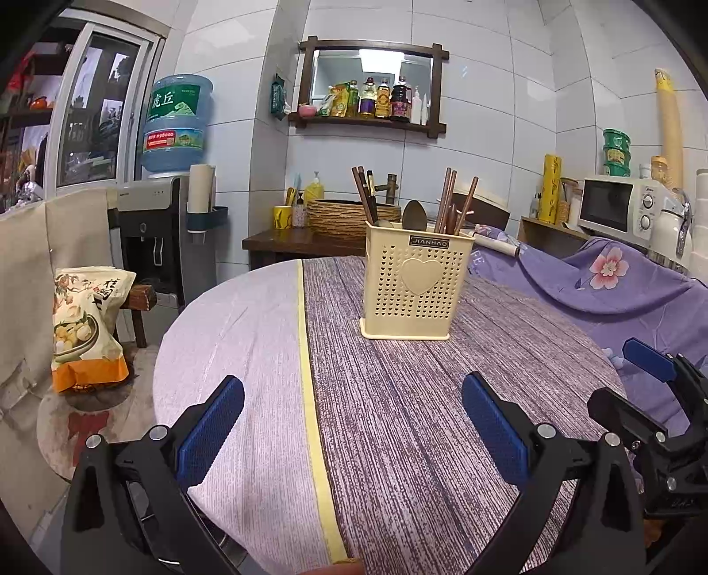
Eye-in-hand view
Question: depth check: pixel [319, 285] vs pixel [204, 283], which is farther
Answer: pixel [204, 283]

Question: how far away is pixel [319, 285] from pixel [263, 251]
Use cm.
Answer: 53.1

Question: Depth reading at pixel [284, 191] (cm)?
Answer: 129.8

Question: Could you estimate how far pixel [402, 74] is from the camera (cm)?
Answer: 102.9

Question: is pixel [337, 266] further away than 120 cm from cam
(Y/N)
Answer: N

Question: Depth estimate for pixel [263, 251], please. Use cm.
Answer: 98.1

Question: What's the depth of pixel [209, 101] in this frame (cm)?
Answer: 74.0

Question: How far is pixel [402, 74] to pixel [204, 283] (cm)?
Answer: 138.5

